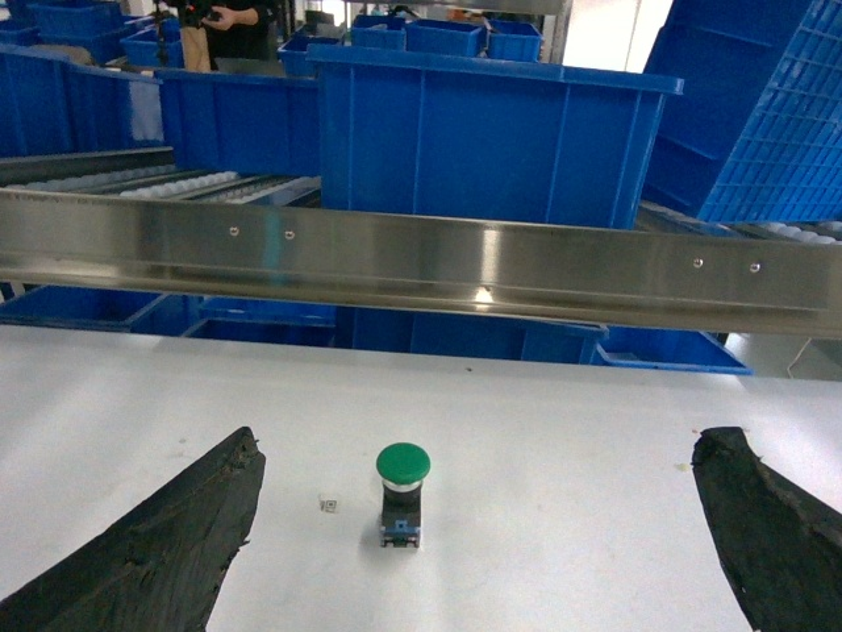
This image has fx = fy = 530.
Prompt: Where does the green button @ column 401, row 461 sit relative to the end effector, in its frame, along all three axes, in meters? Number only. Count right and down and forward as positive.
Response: [-0.031, 0.198, 0.198]

